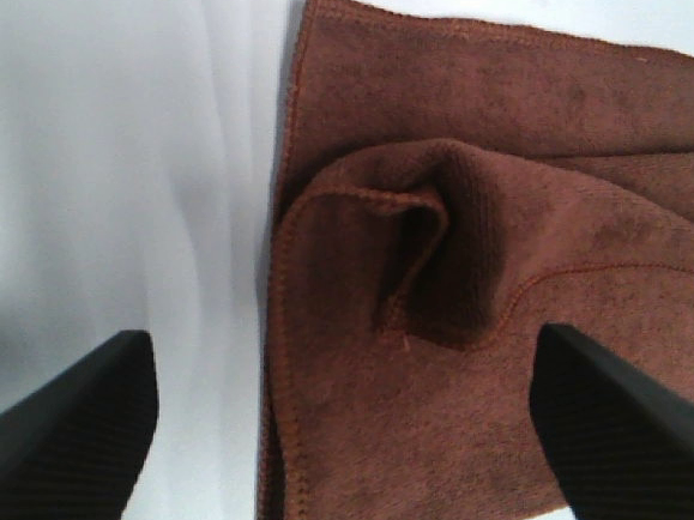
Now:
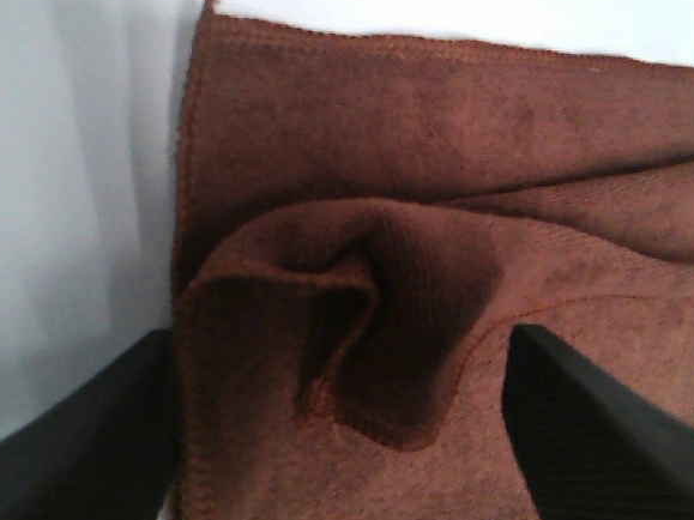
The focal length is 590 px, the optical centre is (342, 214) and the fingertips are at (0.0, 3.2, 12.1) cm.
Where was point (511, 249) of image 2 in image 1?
[562, 191]
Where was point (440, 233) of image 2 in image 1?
[499, 168]
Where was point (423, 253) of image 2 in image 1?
[485, 182]
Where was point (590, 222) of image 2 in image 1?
[639, 193]
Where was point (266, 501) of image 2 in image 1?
[345, 392]
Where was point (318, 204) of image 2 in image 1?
[398, 144]
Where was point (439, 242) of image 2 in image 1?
[498, 175]
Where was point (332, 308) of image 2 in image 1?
[406, 235]
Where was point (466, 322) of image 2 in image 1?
[522, 247]
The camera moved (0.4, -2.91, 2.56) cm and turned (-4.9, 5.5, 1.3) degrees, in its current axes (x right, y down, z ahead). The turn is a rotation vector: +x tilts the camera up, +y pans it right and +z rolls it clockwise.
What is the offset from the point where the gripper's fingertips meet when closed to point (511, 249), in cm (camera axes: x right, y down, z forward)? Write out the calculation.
Match in image 1: (562, 191)
Lens distortion: small
Corrected for the turn = (562, 191) rotated by (4.9, -5.5, -1.3) degrees = (500, 137)
Shift in y = 137 - 249 = -112 px
Pixels from centre = 137 - 214 = -77 px
Depth = (focal length * move down - pixels from centre * move ahead) / shift = (590 * (-2.91) - (-77) * 2.56) / (-112) = (-1716.9 - (-197.12)) / (-112) = -1519.78 / (-112) = 13.6 cm
Right of the camera = (x - centre x) * depth / focal length = (511 - 342) * 13.6 / 590 = 3.9 cm
Down from the camera = (y - centre y) * depth / focal length = (249 - 214) * 13.6 / 590 = 0.8 cm
Offset = (right, down, depth) - fingertips = (3.9, 0.8, 13.6) - (0.0, 3.2, 12.1) = (3.9, -2.4, 1.5) cm
Between the fingers? no
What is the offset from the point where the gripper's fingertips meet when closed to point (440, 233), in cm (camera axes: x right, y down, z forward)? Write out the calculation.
Match in image 1: (499, 168)
Lens distortion: small
Corrected for the turn = (499, 168) rotated by (4.9, -5.5, -1.3) degrees = (439, 115)
Shift in y = 115 - 233 = -118 px
Pixels from centre = 115 - 214 = -99 px
Depth = (focal length * move down - pixels from centre * move ahead) / shift = (590 * (-2.91) - (-99) * 2.56) / (-118) = (-1716.9 - (-253.44)) / (-118) = -1463.46 / (-118) = 12.4 cm
Right of the camera = (x - centre x) * depth / focal length = (440 - 342) * 12.4 / 590 = 2.1 cm
Down from the camera = (y - centre y) * depth / focal length = (233 - 214) * 12.4 / 590 = 0.4 cm
Offset = (right, down, depth) - fingertips = (2.1, 0.4, 12.4) - (0.0, 3.2, 12.1) = (2.1, -2.8, 0.3) cm
Between the fingers? no
